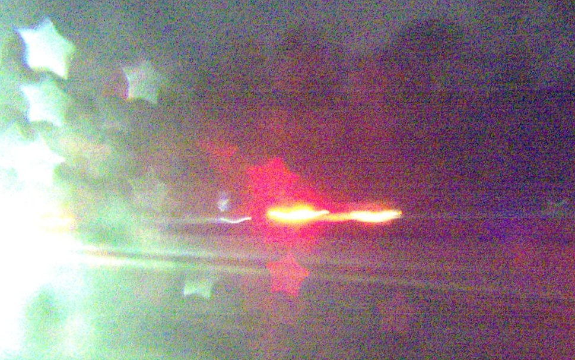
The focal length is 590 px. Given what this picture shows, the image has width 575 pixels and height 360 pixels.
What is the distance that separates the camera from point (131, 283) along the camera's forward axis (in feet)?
45.7

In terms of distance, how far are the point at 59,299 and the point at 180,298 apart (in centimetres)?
237

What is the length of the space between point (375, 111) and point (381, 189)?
46.6 ft

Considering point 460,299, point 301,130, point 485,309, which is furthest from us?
point 301,130

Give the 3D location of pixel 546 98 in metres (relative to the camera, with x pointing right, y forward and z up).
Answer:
(23.45, 52.80, 7.15)

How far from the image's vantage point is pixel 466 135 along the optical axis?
47328 millimetres

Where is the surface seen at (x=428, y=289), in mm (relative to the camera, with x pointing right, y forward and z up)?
(2801, 11526, -2104)

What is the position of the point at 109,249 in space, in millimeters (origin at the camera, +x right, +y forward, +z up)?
(-6116, 20674, -2356)

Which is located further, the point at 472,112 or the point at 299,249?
the point at 472,112

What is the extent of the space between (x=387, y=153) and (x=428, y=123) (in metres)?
10.4

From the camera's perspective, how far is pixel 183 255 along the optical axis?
17.7 m

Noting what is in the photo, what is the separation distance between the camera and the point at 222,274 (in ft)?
51.6

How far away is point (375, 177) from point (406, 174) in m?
3.72

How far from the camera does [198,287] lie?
41.5 feet

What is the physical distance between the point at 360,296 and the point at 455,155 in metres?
38.9

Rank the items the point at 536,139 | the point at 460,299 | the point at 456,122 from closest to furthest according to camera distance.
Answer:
the point at 460,299 < the point at 536,139 < the point at 456,122

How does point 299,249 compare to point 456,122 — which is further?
point 456,122

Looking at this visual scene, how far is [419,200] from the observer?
4525 cm

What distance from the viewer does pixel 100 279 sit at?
49.7 ft

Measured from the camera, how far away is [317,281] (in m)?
13.5

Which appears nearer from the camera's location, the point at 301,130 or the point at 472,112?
the point at 472,112

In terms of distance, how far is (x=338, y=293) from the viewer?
11.4m

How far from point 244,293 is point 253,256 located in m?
4.22
